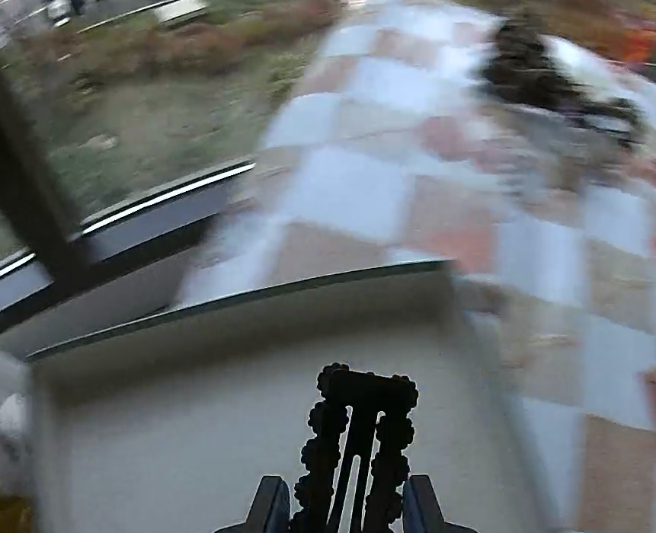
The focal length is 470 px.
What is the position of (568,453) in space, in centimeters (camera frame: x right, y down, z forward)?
(12.7, 9.3, 21.0)

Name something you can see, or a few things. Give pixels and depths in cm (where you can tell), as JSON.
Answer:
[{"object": "black scalloped hair clip", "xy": [349, 504]}, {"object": "open box", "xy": [158, 428], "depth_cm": 20.4}]

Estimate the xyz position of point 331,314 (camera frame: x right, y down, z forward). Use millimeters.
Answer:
(1, 23, 229)

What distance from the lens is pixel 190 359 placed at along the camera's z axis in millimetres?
220

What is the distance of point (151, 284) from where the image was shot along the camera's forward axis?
810 millimetres

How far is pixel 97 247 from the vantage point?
73.3cm

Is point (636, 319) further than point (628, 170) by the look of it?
No

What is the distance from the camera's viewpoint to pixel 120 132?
53.73 inches

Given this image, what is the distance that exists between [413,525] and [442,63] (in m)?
0.396

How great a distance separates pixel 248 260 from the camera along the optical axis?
0.262 metres

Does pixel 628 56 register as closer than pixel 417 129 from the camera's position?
No

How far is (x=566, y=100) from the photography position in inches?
13.98

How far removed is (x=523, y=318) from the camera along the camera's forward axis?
0.253 meters

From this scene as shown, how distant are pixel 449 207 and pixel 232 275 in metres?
0.141

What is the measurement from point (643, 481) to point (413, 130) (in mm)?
277

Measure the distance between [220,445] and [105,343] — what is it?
0.072 meters

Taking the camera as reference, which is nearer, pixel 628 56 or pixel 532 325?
pixel 532 325

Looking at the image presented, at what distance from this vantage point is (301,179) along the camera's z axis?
29.8 centimetres
